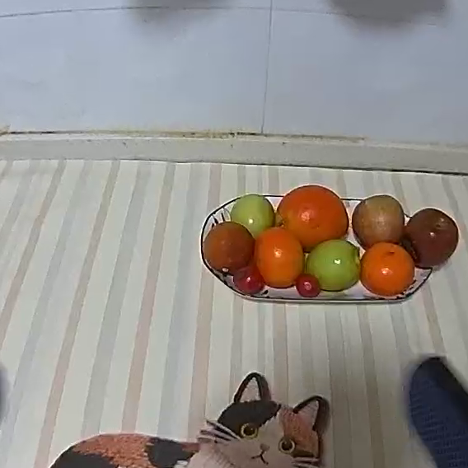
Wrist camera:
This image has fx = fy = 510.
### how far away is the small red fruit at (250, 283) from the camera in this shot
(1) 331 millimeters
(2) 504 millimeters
2

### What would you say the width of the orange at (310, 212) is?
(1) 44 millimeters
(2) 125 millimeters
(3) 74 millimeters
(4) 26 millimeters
3

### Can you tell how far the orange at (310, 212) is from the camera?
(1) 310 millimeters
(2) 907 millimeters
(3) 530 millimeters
3

